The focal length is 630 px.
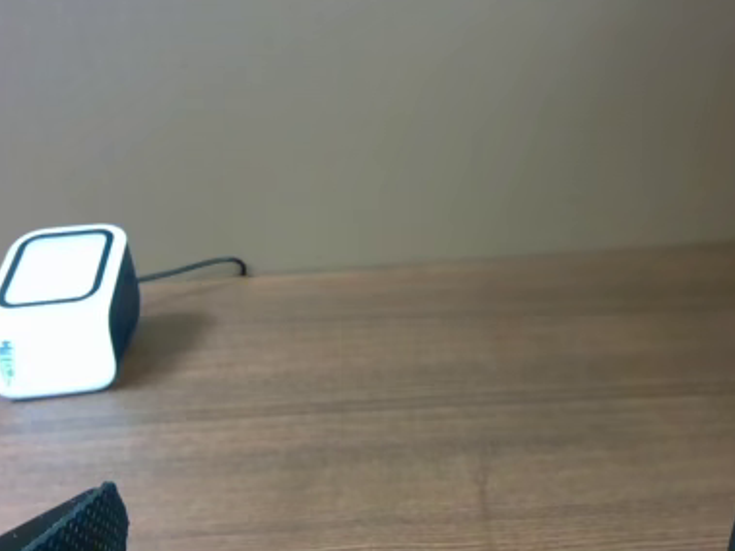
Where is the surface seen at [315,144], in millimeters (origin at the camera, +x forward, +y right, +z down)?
(586, -46, -119)

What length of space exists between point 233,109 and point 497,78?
236 millimetres

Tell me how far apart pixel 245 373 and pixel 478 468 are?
198mm

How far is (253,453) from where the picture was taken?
0.391m

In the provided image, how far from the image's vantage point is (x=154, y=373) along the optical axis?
488 mm

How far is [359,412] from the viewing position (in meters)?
0.417

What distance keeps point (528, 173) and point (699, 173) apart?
170 mm

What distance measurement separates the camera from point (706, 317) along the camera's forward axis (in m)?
0.489

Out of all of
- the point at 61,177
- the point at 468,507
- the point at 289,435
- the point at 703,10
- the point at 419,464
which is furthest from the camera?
the point at 61,177

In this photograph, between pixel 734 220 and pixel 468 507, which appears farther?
pixel 734 220

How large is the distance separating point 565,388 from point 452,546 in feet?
0.509

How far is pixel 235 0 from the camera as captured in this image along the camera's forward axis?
53.6 centimetres

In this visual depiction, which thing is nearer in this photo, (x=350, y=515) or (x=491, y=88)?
(x=350, y=515)

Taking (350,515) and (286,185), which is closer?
(350,515)

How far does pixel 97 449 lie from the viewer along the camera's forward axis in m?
0.411

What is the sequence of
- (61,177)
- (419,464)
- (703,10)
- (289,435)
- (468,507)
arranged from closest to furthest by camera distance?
(468,507)
(419,464)
(289,435)
(703,10)
(61,177)

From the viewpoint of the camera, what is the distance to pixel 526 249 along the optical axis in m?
0.626

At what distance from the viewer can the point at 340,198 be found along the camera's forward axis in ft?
1.992

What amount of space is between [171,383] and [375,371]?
0.148m

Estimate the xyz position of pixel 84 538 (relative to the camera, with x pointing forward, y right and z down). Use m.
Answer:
(0.087, -0.038, 0.035)

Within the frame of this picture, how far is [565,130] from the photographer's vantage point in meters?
0.575

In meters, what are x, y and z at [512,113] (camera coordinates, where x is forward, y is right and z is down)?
(0.570, 0.134, -0.148)

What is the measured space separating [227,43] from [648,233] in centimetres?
43.6
